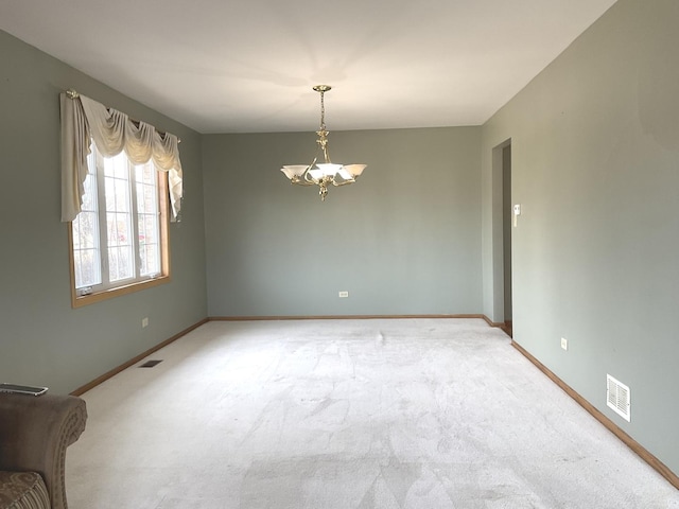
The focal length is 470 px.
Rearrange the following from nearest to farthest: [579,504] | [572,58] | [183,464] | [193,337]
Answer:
[579,504]
[183,464]
[572,58]
[193,337]

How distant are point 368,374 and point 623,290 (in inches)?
82.6

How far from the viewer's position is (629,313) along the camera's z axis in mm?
2715

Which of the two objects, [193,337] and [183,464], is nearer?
[183,464]

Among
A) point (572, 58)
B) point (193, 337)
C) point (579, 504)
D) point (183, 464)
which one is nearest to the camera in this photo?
point (579, 504)

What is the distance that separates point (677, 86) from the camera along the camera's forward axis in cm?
223

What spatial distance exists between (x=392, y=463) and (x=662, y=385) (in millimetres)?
1450

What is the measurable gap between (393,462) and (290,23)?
267 centimetres

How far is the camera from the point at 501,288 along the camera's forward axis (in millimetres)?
5949

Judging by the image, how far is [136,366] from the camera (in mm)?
4477

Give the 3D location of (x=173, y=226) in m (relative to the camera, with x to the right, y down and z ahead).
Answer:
(-1.97, -0.33, 5.60)

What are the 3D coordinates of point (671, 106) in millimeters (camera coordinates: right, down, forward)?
(1606, -717, 2289)

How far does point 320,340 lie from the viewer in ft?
17.5

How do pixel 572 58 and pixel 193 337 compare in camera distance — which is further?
pixel 193 337

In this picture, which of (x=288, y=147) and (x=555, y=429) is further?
(x=288, y=147)

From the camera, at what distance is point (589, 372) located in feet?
10.6

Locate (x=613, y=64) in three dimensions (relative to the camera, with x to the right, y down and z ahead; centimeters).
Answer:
(163, -113, 282)

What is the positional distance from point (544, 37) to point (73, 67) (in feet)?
11.5

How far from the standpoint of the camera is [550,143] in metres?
3.84

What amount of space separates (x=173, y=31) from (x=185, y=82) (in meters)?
1.13

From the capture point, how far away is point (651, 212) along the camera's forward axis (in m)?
2.46

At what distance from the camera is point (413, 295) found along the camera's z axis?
6508 mm

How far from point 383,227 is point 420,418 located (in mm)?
3630
